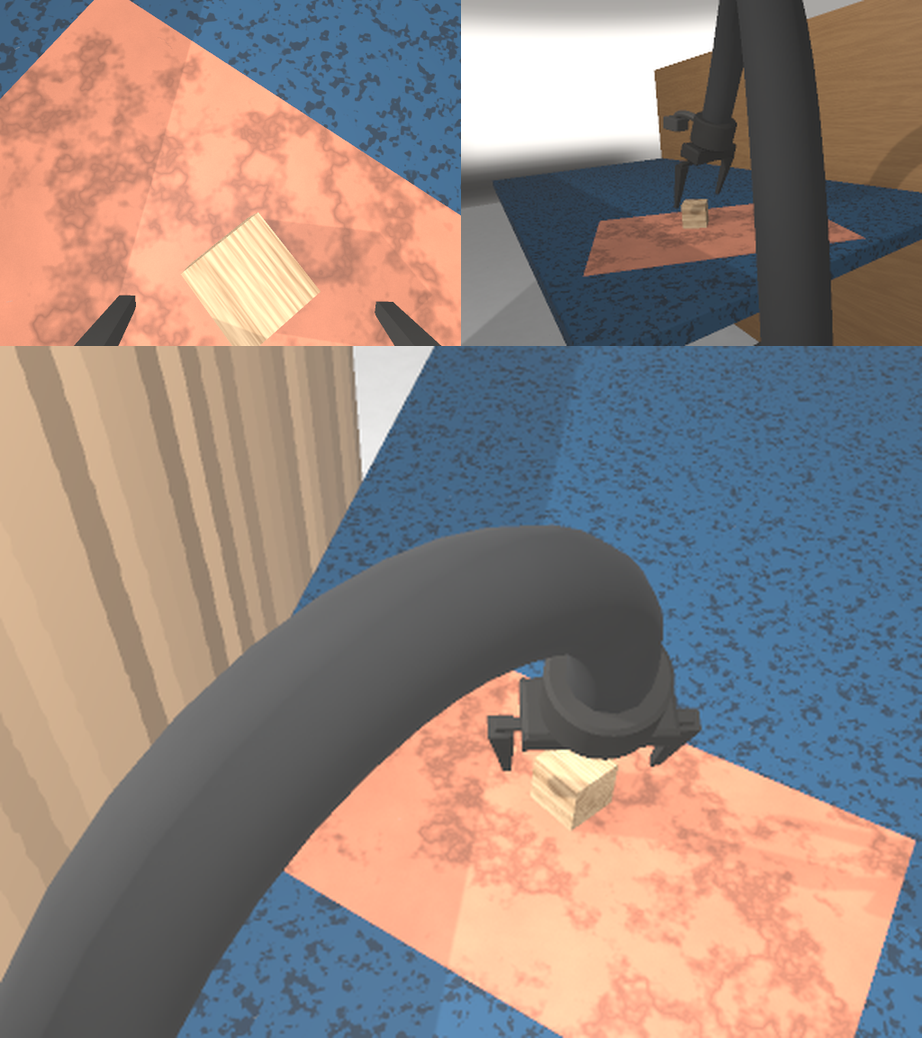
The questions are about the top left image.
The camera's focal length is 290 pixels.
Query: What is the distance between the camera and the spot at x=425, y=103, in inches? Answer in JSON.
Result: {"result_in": 7.9}
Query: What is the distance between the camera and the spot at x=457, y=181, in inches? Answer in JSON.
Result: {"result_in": 7.5}
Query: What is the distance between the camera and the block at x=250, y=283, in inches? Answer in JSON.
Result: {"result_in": 5.1}
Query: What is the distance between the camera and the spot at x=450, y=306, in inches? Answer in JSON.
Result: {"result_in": 6.9}
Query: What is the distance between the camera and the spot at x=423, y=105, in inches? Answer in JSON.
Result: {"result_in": 7.9}
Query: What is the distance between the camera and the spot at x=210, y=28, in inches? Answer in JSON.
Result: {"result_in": 8.1}
